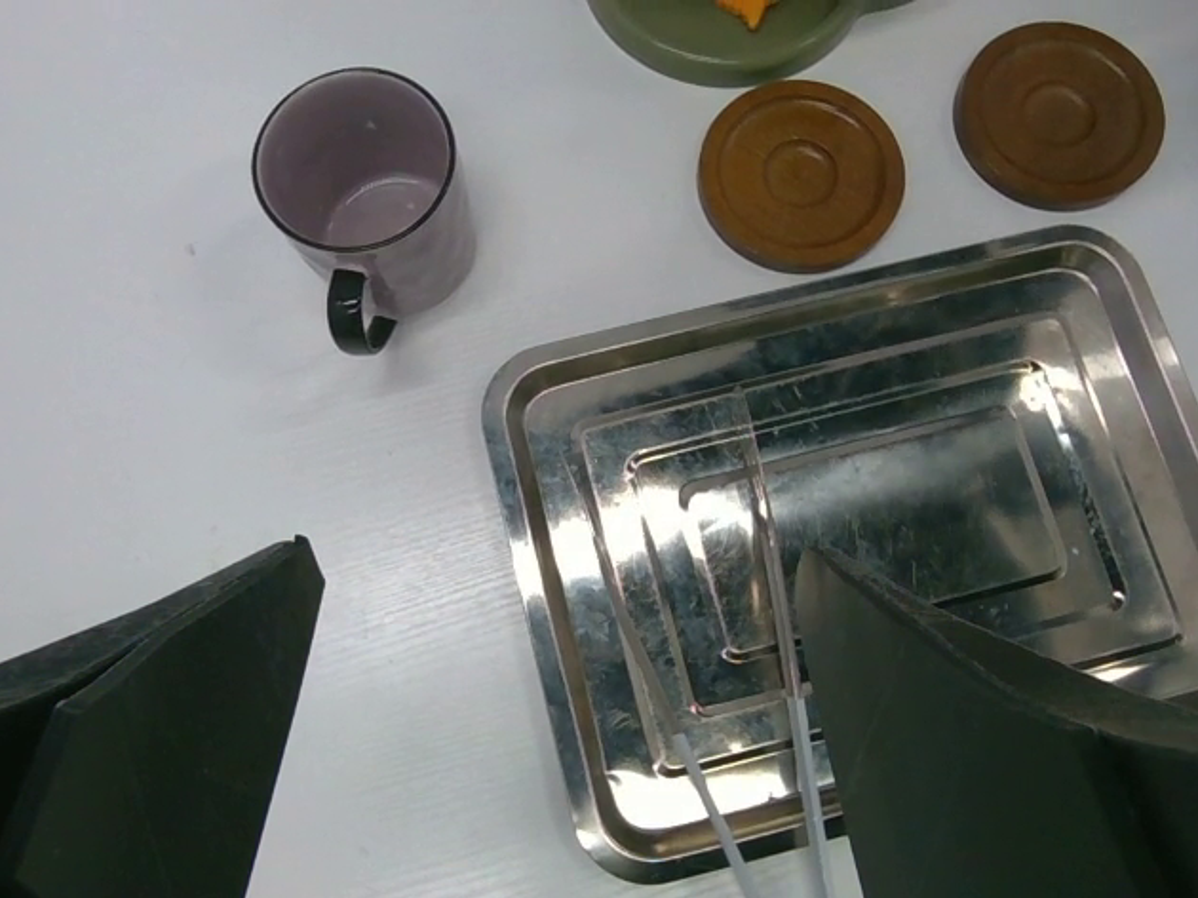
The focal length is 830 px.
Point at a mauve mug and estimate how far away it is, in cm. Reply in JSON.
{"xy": [356, 181], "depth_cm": 42.3}
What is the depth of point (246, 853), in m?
0.119
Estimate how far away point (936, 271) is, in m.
0.427
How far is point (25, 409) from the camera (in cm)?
42.3
